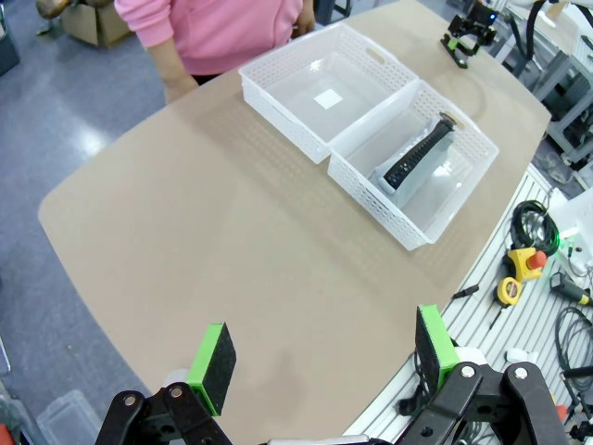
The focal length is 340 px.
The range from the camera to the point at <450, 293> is 52.3cm.
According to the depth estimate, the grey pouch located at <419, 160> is 49.7cm from the camera.
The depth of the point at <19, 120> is 150.4cm.
